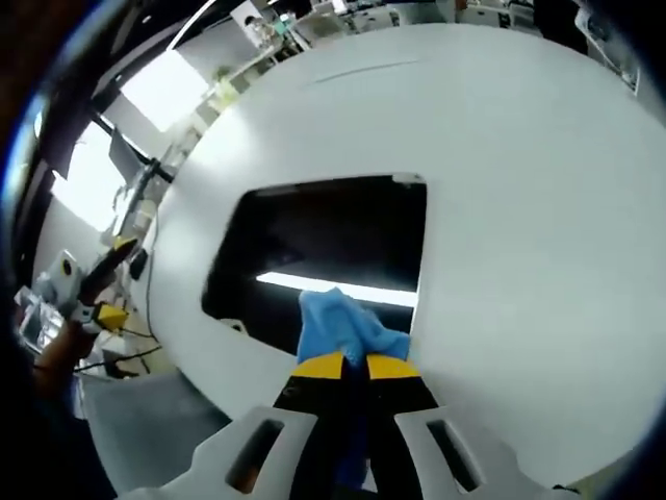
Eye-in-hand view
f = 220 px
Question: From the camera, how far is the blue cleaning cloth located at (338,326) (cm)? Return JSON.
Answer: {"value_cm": 11.5}

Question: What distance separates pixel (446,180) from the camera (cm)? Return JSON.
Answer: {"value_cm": 16.2}

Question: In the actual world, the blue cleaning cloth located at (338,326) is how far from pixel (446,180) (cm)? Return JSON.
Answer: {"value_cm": 14.2}

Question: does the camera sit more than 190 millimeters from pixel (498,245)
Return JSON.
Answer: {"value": false}

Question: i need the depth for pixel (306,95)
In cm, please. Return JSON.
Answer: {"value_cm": 35.2}

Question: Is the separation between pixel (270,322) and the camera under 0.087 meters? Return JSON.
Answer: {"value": false}

